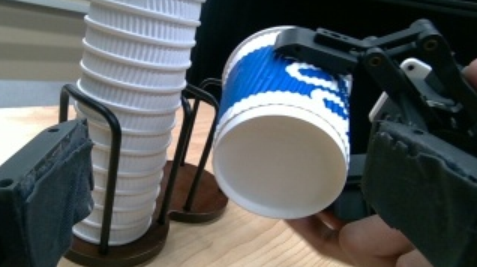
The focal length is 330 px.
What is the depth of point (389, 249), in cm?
15.8
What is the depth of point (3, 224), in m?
0.067
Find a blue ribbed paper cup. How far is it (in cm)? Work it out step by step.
Location: (282, 140)
Opposite edges: (218, 121), (347, 124)
Size in the image = sqrt((347 - 218)^2 + (124 - 121)^2) = 129 px
Physical size: about 5.4 cm
Distance = focal length * physical size / size in the image = 330 * 5.4 / 129 = 13.8 cm
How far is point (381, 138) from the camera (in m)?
0.089
